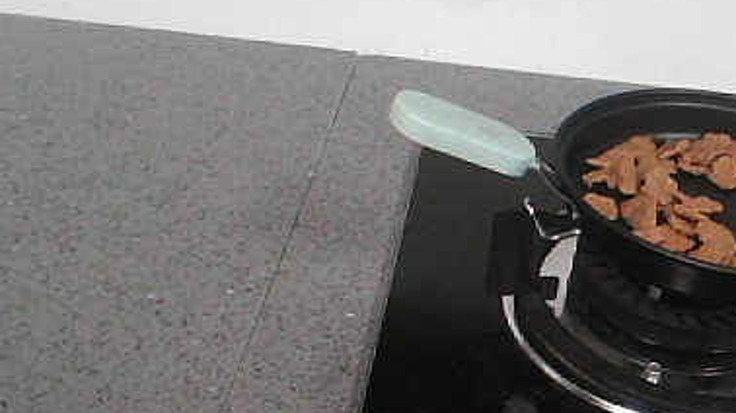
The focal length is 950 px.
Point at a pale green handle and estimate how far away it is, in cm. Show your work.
Position in the image: (431, 121)
Edge pixels: (392, 107), (536, 162)
Span in pixels = √((536 - 392)² + (162 - 107)²) = 154 px
True span ≈ 6.5 cm
Depth = focal length · true span / span in pixels = 950 · 6.5 / 154 = 40.1 cm
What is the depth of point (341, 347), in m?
0.457
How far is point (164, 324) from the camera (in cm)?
45.9
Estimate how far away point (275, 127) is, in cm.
60.9
